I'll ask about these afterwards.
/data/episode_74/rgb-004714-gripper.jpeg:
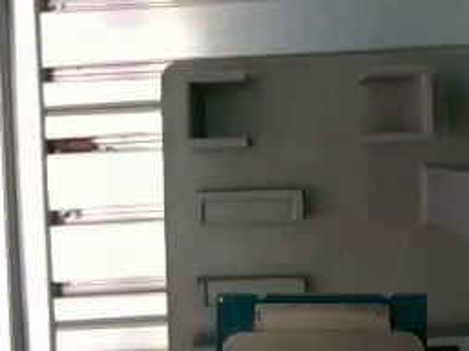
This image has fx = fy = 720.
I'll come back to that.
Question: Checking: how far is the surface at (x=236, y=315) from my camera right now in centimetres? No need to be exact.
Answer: 15

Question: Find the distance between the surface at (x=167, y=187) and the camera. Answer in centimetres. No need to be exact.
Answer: 40

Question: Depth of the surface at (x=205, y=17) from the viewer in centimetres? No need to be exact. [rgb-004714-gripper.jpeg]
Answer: 40

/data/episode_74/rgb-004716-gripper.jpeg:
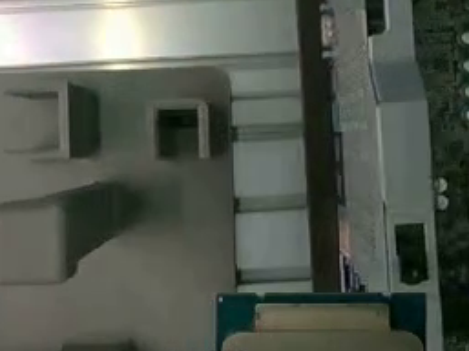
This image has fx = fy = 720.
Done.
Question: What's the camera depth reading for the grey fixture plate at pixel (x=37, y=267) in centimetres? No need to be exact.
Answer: 27

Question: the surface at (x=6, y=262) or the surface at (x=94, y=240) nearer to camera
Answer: surface at (x=6, y=262)

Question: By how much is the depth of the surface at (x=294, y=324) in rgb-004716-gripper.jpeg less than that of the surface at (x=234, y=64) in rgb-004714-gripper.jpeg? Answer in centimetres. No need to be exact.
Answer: 25

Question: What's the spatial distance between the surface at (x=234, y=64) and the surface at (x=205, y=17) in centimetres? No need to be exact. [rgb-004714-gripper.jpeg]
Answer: 3

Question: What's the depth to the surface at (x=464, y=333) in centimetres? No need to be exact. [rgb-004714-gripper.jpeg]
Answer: 40

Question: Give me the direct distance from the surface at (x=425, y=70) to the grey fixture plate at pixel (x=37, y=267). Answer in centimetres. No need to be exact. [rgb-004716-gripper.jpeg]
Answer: 23

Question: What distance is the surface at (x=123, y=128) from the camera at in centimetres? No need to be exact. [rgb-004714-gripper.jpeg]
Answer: 41

